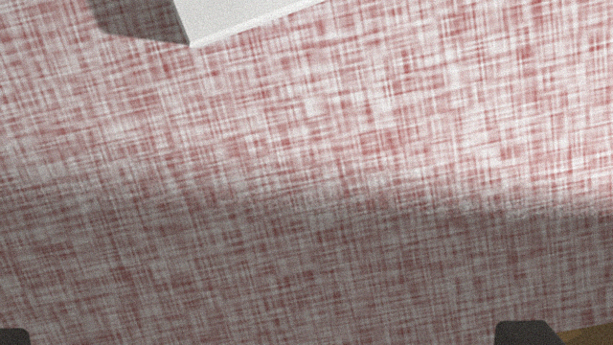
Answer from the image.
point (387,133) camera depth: 162 millimeters
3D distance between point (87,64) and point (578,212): 186 millimeters
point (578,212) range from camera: 171 millimeters
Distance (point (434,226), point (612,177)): 67 millimeters
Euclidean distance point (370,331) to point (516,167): 86 millimeters
